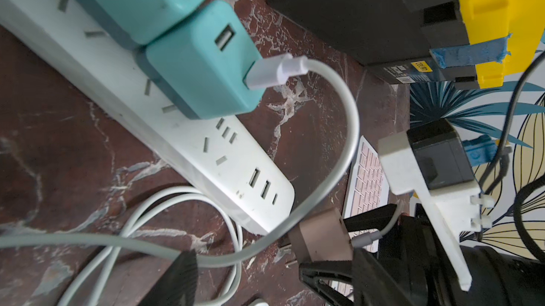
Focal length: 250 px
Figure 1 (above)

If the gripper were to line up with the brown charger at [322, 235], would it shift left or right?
Right.

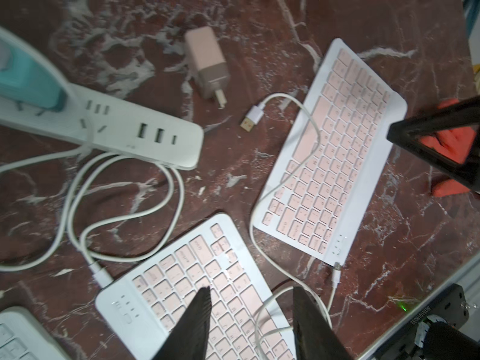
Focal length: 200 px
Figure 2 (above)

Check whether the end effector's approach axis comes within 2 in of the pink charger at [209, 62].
No.

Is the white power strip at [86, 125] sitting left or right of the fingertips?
Left.

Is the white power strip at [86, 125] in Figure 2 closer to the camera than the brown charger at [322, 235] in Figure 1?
Yes.

